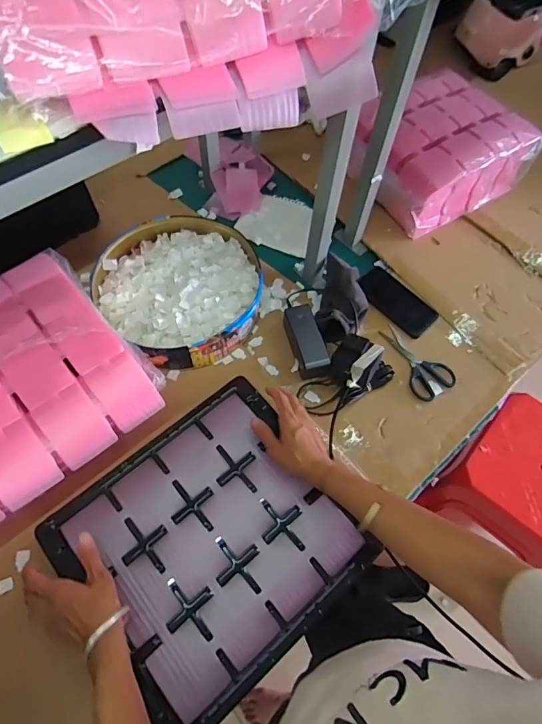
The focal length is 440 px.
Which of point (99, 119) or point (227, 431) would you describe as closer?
point (99, 119)

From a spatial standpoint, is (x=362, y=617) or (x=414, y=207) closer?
(x=362, y=617)

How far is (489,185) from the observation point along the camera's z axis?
948 mm

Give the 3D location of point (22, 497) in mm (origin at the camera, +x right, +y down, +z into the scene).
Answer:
(-321, 174, 572)

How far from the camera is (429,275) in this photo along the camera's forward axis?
35.69 inches

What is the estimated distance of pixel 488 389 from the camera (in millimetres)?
804

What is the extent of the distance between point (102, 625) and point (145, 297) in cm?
51.5

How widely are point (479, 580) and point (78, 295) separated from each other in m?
0.643

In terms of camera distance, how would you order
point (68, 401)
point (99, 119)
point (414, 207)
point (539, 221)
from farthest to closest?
point (539, 221) → point (414, 207) → point (68, 401) → point (99, 119)

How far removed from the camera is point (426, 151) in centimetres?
87.3

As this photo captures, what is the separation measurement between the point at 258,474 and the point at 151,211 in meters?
0.613

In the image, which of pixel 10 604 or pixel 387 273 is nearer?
pixel 10 604

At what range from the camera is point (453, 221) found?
972 millimetres

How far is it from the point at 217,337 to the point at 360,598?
1.513 feet

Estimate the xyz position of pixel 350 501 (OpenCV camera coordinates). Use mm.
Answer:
(99, 173, 549)

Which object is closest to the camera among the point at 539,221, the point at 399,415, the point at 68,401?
the point at 68,401

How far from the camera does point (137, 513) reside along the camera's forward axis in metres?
0.632

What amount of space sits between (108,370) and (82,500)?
7.46 inches

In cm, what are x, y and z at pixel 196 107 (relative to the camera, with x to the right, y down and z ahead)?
(-7.1, -24.2, 42.2)

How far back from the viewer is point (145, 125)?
0.408 m

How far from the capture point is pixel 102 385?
2.083 feet

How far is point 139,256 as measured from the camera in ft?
2.814

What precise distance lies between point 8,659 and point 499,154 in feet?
3.966
